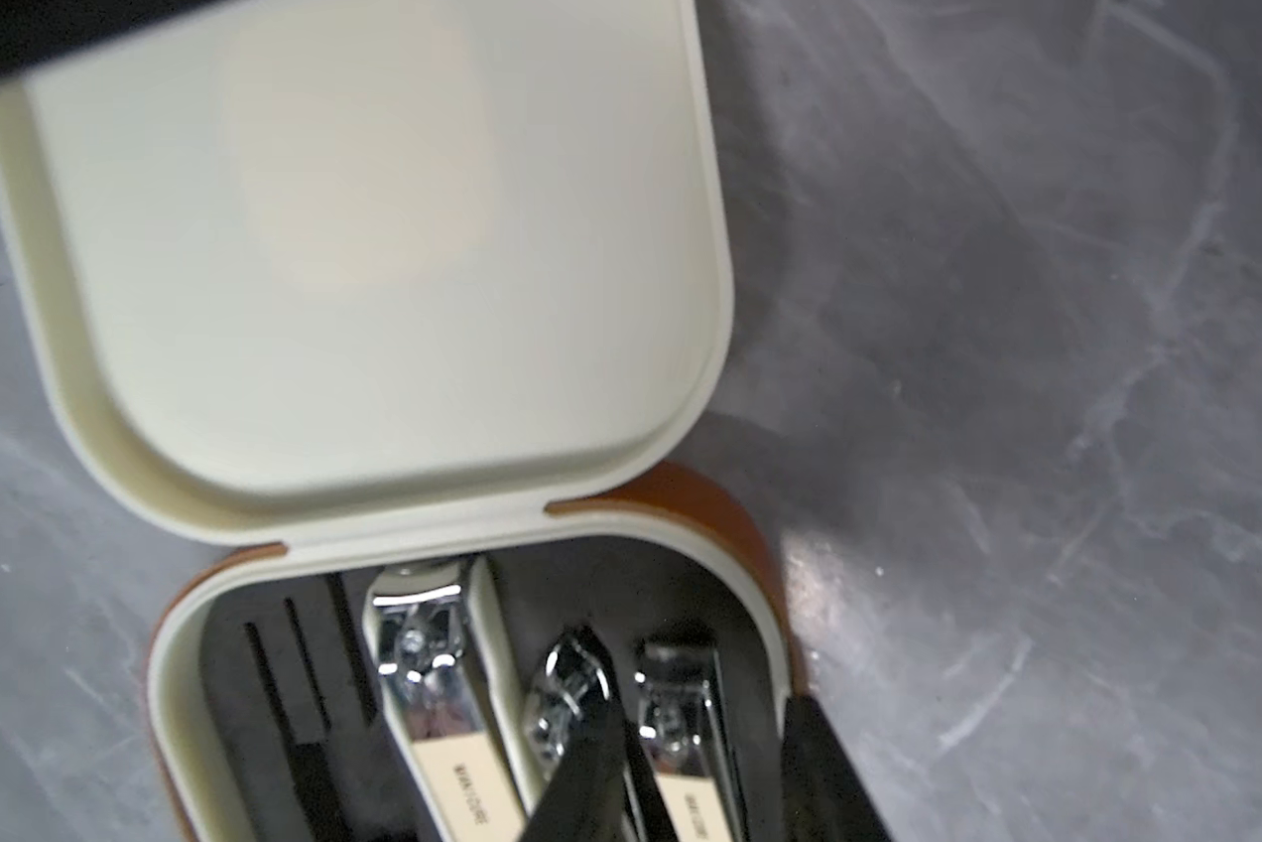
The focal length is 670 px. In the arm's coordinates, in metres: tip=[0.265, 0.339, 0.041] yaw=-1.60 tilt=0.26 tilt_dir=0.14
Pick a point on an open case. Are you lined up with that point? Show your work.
Open case: at (194, 663)
Going straight down, the gripper lands at: (671, 673)
Offset right in the picture: about -0.083 m
Offset up in the picture: about -0.003 m
Picture right, in the arm's axes = (cos(yaw), sin(yaw)) = (cos(-1.60), sin(-1.60)) = (-0.029, -1.000)
Picture up, in the arm's axes = (-sin(yaw), cos(yaw)) = (1.000, -0.029)
Move = offset right * picture right + offset up * picture up = -0.083 * (-0.029, -1.000) + (-0.003) * (1.000, -0.029) = (-0.001, 0.083) m
Goal = tip + move = (0.265, 0.339) + (-0.001, 0.083) = (0.264, 0.422) m
Distance to move = sqrt((-0.001)^2 + 0.083^2) = 0.083 m
Lined up (within 0.02 m)? 0.083 >= 0.02, so no
